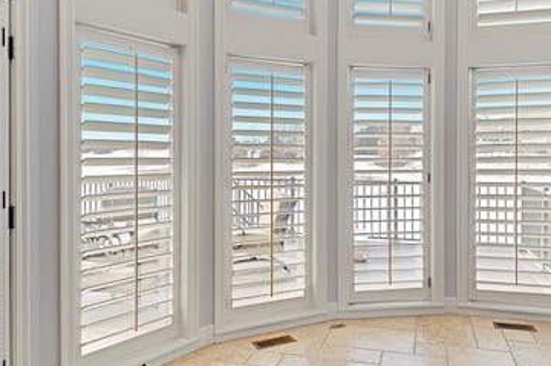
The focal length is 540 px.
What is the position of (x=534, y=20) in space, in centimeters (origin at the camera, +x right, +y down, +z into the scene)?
(199, -124, 395)

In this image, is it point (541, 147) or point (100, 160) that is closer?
point (100, 160)

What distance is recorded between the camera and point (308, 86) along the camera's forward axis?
3977 millimetres

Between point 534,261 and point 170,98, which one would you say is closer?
point 170,98

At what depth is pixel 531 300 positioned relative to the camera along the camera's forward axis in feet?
13.4

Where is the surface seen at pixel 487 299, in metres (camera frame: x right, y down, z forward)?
(1.68, 0.92, 4.19)

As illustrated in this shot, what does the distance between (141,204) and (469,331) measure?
2464 millimetres

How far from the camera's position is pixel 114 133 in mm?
2995

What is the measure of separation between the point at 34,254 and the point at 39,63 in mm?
913

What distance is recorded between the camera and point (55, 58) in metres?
2.71

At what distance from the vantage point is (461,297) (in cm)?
423

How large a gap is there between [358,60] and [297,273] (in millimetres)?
1677

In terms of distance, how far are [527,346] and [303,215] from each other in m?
1.76

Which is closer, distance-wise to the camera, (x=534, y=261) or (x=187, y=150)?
(x=187, y=150)

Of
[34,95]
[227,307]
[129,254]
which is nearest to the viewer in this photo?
[34,95]

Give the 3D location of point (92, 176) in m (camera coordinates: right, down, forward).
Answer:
(-0.96, -0.04, 2.91)

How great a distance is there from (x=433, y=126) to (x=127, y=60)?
2.37m

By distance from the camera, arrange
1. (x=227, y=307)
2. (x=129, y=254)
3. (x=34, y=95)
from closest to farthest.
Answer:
1. (x=34, y=95)
2. (x=129, y=254)
3. (x=227, y=307)

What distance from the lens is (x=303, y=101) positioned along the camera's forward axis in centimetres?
395

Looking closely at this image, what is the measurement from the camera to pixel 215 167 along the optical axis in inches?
143

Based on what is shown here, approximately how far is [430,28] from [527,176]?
138 cm

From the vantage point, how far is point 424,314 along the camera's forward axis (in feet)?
13.9

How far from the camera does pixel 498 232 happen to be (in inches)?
161
